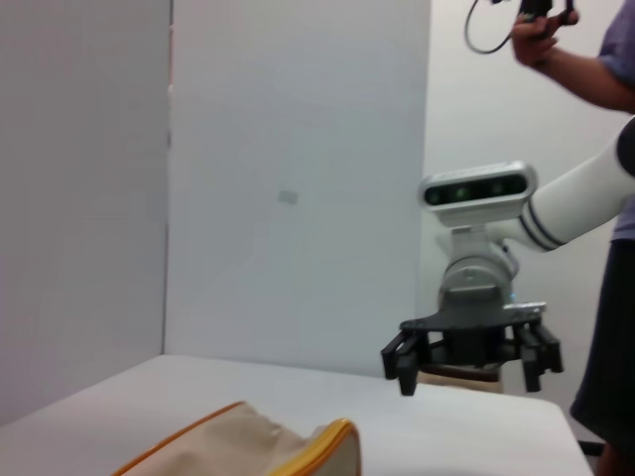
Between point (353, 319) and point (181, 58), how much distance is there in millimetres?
500

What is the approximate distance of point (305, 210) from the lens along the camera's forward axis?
948mm

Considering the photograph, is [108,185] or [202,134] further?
[202,134]

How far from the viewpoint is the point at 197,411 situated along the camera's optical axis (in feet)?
2.465

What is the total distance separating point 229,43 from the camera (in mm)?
955

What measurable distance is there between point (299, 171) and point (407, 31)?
26.1 centimetres

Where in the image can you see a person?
(596,85)

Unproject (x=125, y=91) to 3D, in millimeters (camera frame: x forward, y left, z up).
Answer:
(855, 260, 210)

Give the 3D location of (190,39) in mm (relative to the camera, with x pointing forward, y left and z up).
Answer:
(968, 190, 321)

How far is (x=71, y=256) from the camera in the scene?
77.0 centimetres

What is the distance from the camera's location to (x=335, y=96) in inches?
36.44

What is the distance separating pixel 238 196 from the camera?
0.970 metres

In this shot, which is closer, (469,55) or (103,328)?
(103,328)

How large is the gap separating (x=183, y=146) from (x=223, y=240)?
167 millimetres

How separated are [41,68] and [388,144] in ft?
1.574

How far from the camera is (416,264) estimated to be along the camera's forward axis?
917 mm

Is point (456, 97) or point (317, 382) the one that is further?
point (456, 97)

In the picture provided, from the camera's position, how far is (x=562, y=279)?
181.9cm
